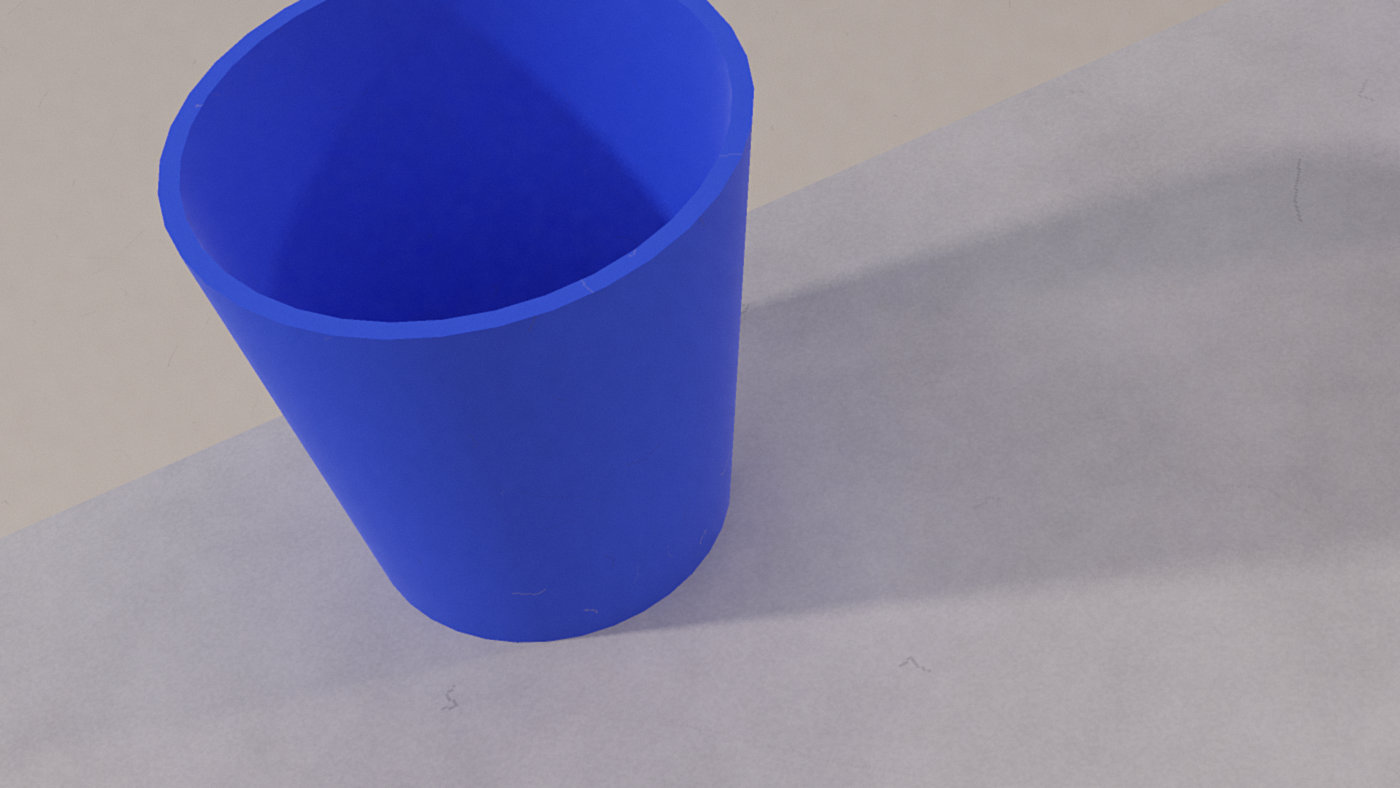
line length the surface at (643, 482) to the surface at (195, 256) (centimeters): 7
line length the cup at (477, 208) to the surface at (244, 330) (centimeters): 7
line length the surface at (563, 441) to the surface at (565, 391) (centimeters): 1
